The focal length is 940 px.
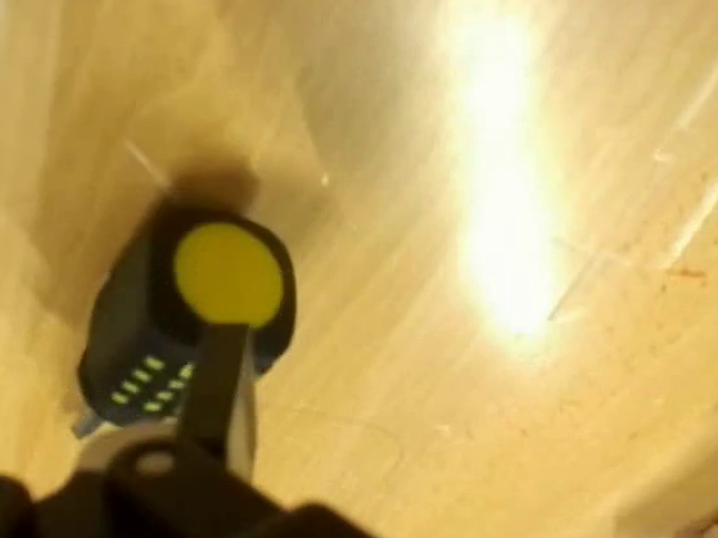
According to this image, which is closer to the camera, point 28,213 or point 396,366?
point 28,213

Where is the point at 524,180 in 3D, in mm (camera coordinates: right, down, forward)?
(38, -20, 214)

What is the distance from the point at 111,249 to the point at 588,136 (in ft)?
0.349

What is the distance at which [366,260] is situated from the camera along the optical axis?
0.225 meters

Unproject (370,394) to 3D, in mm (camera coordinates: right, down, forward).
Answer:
(3, 37, 275)

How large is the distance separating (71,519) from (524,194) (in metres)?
0.137

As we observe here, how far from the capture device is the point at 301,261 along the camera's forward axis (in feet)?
0.724

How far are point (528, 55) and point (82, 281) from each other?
4.23 inches

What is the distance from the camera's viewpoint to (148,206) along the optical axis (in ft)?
0.646

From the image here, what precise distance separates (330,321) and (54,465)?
0.311 ft

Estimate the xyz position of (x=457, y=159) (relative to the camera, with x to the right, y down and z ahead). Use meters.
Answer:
(0.021, -0.023, 0.205)

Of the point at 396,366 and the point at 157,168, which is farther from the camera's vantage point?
the point at 396,366

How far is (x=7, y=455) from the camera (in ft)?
0.865

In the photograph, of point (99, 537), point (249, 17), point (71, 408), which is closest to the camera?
point (99, 537)

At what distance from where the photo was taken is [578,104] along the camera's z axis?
7.83 inches

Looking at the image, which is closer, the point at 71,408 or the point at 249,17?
the point at 249,17

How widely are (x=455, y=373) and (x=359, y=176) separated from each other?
92 mm

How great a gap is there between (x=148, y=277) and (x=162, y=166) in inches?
0.96

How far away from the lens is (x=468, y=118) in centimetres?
19.6

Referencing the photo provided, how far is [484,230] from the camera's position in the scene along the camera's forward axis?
225mm

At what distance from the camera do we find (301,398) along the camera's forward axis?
269 mm

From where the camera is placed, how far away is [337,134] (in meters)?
0.192

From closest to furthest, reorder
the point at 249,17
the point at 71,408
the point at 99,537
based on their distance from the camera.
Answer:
1. the point at 99,537
2. the point at 249,17
3. the point at 71,408
